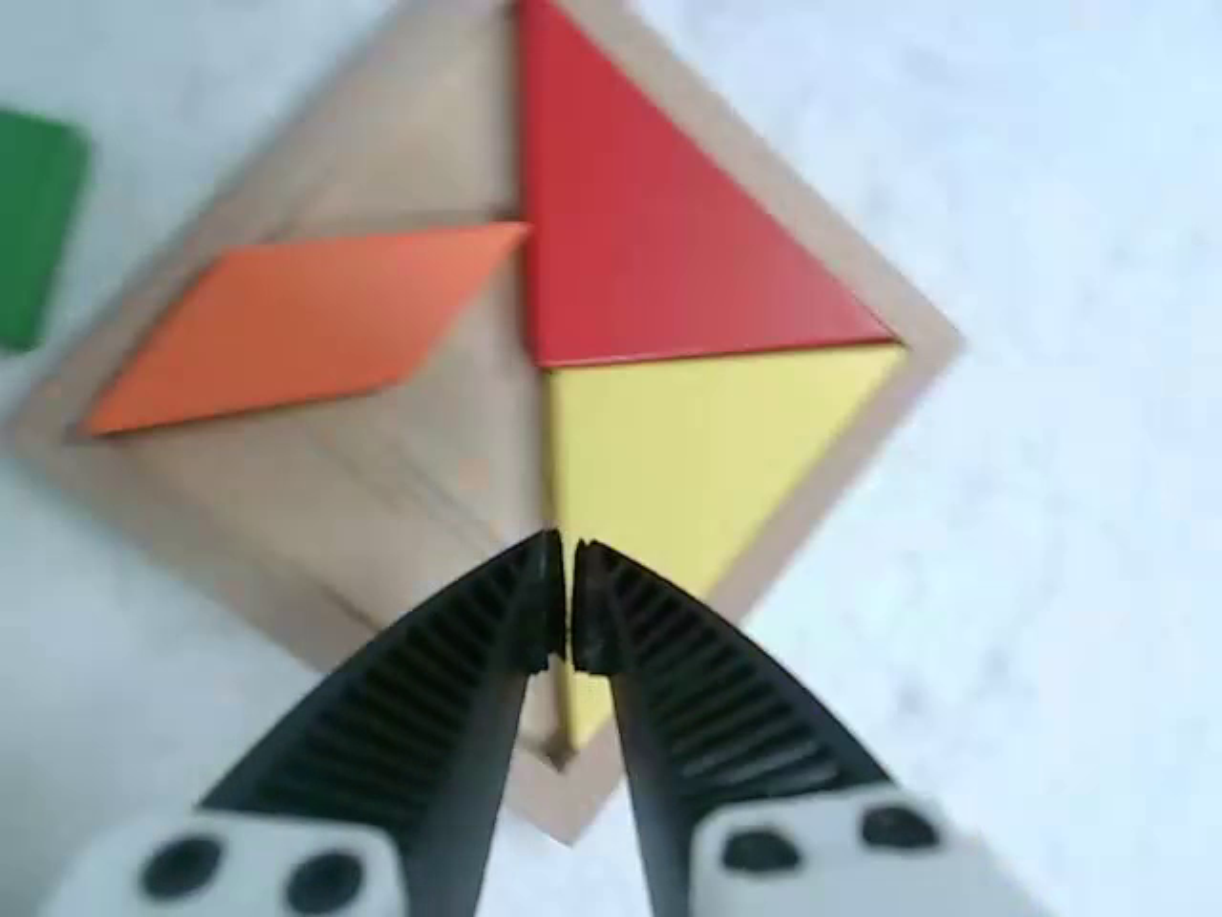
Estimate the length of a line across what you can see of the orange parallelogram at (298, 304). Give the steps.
Actual span ≈ 2.7 cm
Edge pixels: (289, 243), (313, 401)
Span in pixels = √((313 - 289)² + (401 - 243)²) = 160 px
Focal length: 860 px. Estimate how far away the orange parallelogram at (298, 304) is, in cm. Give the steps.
Depth = focal length × actual span / span in pixels = 860 × 2.7 / 160 = 14.5 cm
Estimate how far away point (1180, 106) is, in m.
0.186
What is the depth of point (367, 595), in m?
0.152
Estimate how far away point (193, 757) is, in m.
0.146
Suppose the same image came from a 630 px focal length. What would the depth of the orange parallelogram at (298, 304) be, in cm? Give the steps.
Depth = focal length × actual span / span in pixels = 630 × 2.7 / 160 = 10.6 cm
